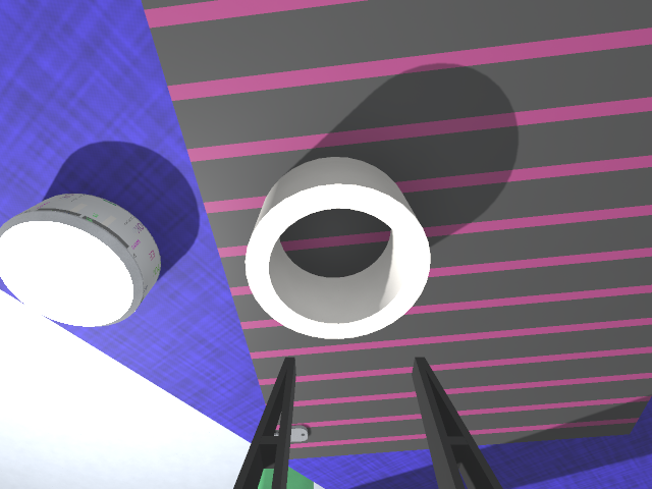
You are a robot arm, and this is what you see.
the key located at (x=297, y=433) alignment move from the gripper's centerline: 3.8 cm to the left / 23.4 cm down
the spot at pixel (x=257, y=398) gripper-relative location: 7.5 cm to the left / 18.5 cm down / 11.6 cm forward
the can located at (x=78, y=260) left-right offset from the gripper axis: 15.4 cm to the left
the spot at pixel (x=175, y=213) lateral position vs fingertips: 10.9 cm to the left
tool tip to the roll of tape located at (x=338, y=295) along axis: 9.7 cm
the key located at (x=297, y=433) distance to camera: 33.6 cm
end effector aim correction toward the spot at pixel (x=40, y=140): 17.7 cm to the left / 5.2 cm up
